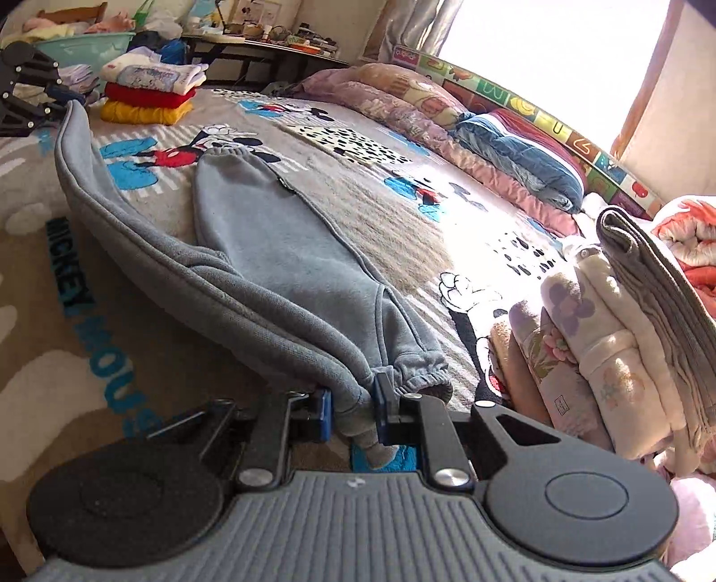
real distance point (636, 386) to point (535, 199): 98.2 cm
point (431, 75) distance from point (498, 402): 165.5 cm
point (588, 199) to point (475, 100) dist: 72.1 cm
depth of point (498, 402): 30.7 cm
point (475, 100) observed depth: 132.0 cm
